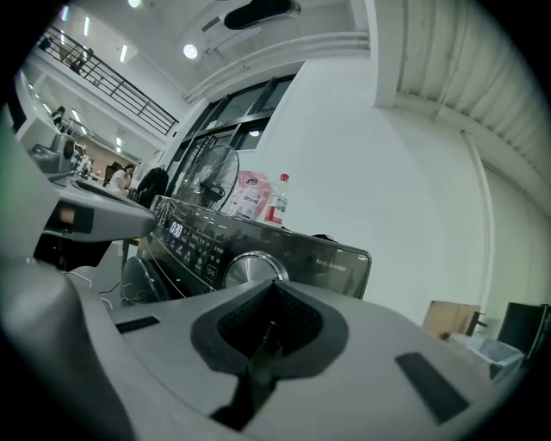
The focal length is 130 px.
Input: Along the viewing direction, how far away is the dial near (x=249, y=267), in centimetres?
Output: Depth: 12 cm.
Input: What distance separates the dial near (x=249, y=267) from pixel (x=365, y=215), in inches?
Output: 35 in
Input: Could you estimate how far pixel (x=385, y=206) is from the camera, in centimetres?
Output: The depth is 73 cm.
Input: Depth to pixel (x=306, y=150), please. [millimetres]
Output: Maybe 1051 mm.
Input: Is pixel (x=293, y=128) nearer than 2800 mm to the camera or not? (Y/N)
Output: Y
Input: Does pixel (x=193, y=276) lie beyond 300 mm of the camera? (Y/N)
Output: N
